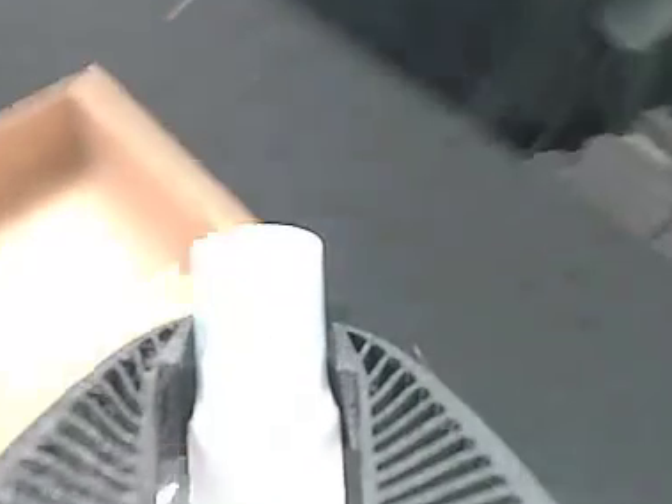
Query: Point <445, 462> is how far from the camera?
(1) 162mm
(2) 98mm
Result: 2
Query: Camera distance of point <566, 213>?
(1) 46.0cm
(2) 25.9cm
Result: 1
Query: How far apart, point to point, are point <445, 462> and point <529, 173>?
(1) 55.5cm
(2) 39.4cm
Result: 2
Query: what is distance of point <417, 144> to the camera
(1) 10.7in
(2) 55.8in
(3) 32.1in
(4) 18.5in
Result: 4
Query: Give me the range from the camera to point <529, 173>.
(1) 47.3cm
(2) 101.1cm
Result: 1
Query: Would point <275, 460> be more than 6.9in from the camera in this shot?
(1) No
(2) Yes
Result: 1
